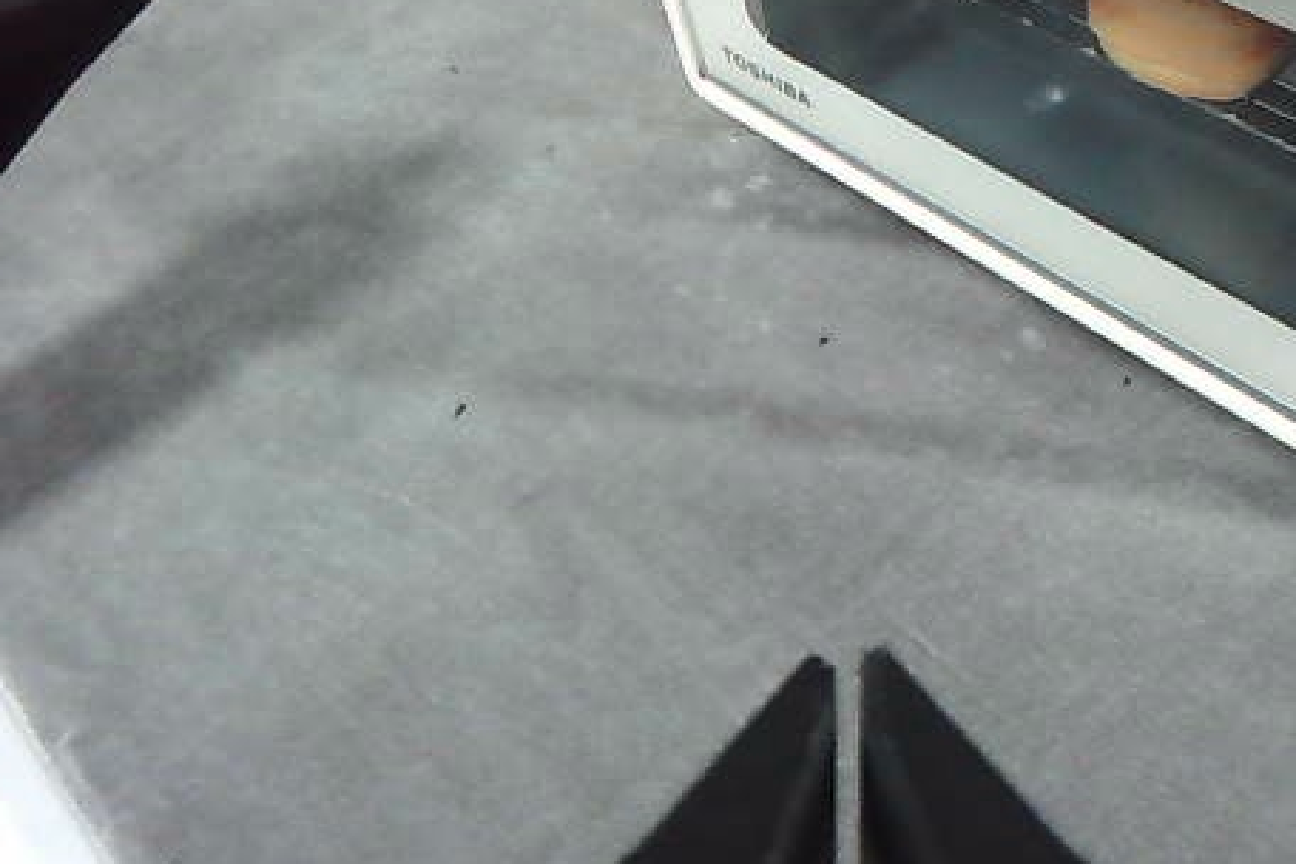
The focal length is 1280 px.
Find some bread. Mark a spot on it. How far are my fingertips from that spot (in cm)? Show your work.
Where the fingertips would meet: at (851, 695), depth ≈ 12.3 cm
Bread: at (1189, 44), depth ≈ 30.9 cm
Ahead = object depth - fingertip depth = 30.9 - 12.3 = 18.6 cm
Right of the fingertips ≈ 8.3 cm
Down from the fingertips ≈ -11.3 cm
Distance = √(ahead² + right² + down²) = √(18.6² + 8.3² + (-11.3)²) = 23.3 cm
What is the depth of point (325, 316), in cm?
45.3
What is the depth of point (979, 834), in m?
0.09
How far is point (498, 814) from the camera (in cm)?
34.4
